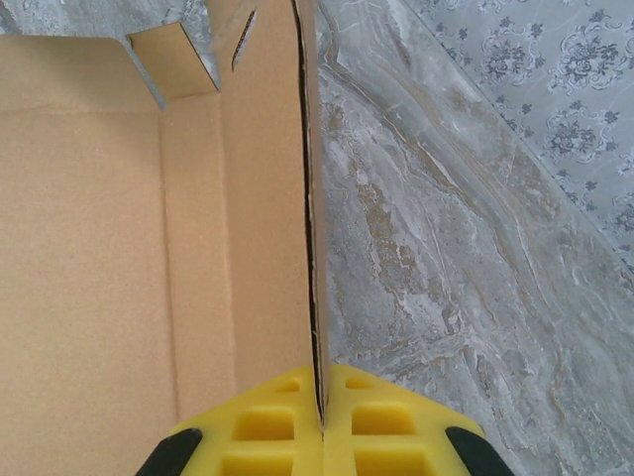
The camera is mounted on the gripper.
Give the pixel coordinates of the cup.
No cup visible

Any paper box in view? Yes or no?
Yes

